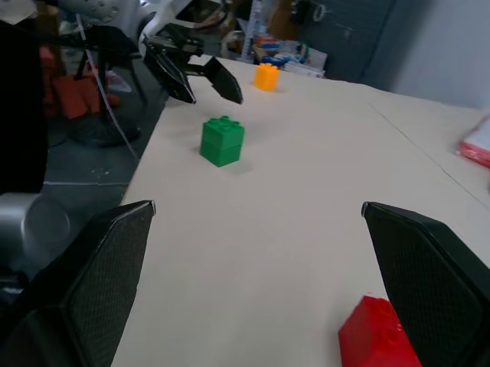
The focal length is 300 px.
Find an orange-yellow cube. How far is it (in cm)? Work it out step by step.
Location: (266, 72)
Endpoints: (263, 89), (268, 63)
Size in pixels = sqrt((268 - 263)^2 + (89 - 63)^2) = 26 px
Actual size ≈ 4.6 cm
Depth = focal length * actual size / size in pixels = 300 * 4.6 / 26 = 53.1 cm
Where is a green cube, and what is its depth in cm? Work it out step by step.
Location: (223, 133)
Endpoints: (202, 133), (243, 133)
Size in pixels = 243 - 202 = 41 px
Actual size ≈ 4.2 cm
Depth = focal length * actual size / size in pixels = 300 * 4.2 / 41 = 30.7 cm
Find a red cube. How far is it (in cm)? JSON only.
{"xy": [373, 340], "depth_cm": 14.1}
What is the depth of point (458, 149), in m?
0.494
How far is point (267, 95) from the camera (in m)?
0.540
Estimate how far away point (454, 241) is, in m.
0.067
